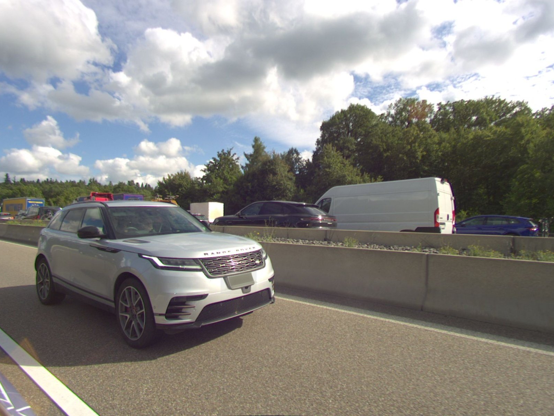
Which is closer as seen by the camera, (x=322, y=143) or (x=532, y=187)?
(x=532, y=187)

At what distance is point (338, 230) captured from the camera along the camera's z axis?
763cm

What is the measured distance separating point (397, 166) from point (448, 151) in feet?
20.2

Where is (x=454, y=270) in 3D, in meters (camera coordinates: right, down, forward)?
(2.54, 0.87, 5.02)

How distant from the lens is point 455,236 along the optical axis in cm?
616

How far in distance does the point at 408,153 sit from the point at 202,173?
31287mm

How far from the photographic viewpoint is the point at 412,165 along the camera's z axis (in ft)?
139

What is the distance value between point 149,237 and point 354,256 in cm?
348

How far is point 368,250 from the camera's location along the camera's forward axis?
5.85m

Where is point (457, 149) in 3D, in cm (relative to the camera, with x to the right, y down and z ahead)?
(2298, -721, 4465)

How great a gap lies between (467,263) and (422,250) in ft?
4.32

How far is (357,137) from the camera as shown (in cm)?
5957

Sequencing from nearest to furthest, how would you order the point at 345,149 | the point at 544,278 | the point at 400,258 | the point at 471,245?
the point at 544,278
the point at 400,258
the point at 471,245
the point at 345,149

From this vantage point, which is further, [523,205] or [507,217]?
[523,205]

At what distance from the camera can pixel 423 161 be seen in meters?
43.8

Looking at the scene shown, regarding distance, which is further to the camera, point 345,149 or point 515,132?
point 345,149

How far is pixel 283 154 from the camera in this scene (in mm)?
73443

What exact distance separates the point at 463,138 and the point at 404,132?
7.62m

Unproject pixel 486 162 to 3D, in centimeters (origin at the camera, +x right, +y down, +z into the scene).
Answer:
(2351, -496, 3939)

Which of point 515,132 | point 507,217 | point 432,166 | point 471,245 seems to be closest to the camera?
point 471,245

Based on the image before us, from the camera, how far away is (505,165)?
4004 centimetres

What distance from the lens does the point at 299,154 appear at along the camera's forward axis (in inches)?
2390

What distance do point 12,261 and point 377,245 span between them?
11.0m
